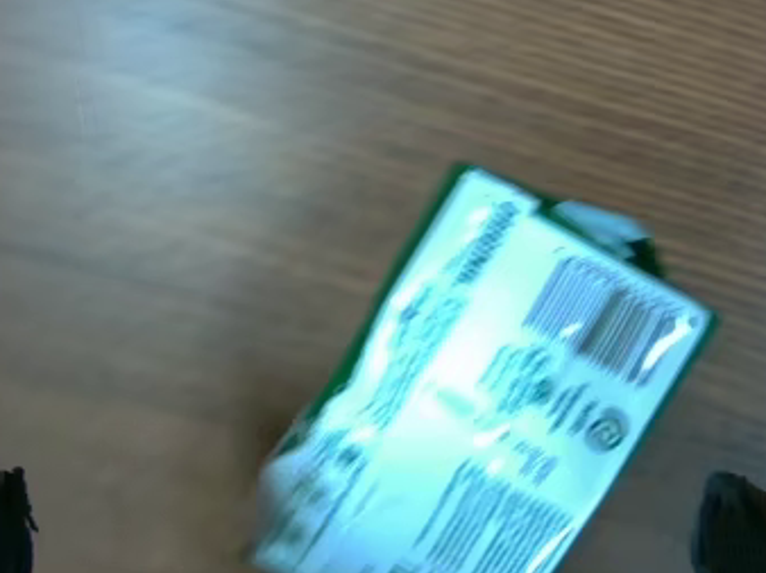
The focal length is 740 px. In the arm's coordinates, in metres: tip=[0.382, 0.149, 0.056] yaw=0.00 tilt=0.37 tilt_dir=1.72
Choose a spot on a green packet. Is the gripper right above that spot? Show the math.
Green packet: at (438, 476)
Spot straight below the gripper: (373, 410)
Offset right in the picture ≈ 0.012 m
Offset up in the picture ≈ -0.012 m
Picture right, in the arm's axes = (cos(yaw), sin(yaw)) = (cos(0.00), sin(0.00)) = (1.000, 0.000)
Picture up, in the arm's axes = (-sin(yaw), cos(yaw)) = (0.000, 1.000)
Move = offset right · picture right + offset up · picture up = 0.012 · (1.000, 0.000) + (-0.012) · (0.000, 1.000) = (0.012, -0.012) m
Target = tip + move = (0.382, 0.149) + (0.012, -0.012) = (0.394, 0.137) m
Distance to move = √(0.012² + (-0.012)²) = 0.017 m
Lined up (within 0.02 m)? 0.017 < 0.02, so yes
